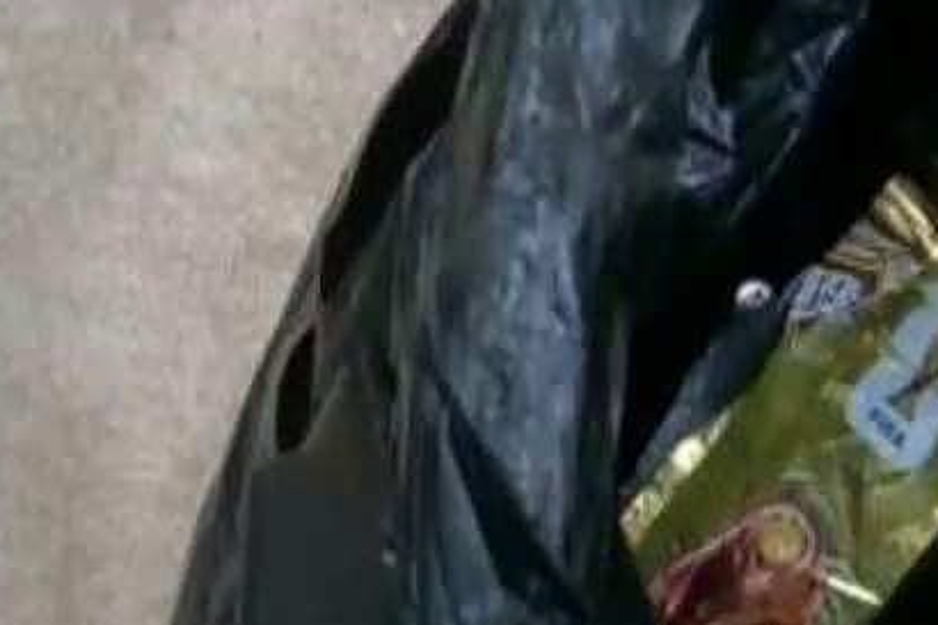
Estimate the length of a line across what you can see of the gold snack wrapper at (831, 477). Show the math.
Actual span: about 4.7 cm
Edges: (733, 403), (925, 548)
Span in pixels = sqrt((925 - 733)^2 + (548 - 403)^2) = 241 px
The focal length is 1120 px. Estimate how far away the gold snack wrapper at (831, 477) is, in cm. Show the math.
Distance from the camera = focal length * actual span / span in pixels = 1120 * 4.7 / 241 = 21.8 cm
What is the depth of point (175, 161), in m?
0.591
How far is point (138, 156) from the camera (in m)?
0.586
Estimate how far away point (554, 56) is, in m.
0.111
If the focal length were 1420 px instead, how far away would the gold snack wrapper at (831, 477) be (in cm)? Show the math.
Distance from the camera = focal length * actual span / span in pixels = 1420 * 4.7 / 241 = 27.7 cm
